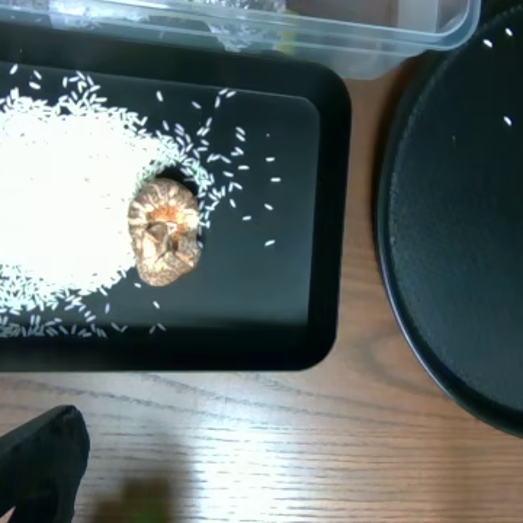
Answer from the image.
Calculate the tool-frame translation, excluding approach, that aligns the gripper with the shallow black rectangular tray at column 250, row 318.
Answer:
1.6 inches to the left, 4.1 inches down.
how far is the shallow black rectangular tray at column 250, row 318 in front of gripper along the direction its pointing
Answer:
8.0 inches.
